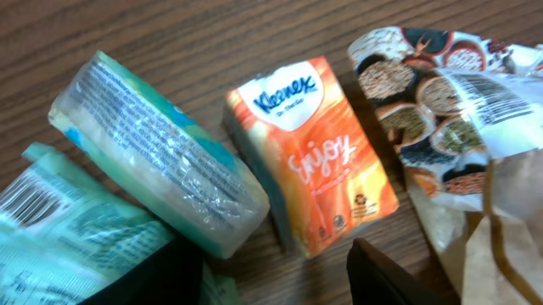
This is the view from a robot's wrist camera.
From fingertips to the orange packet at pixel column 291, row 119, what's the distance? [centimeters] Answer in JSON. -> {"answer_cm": 5.0}
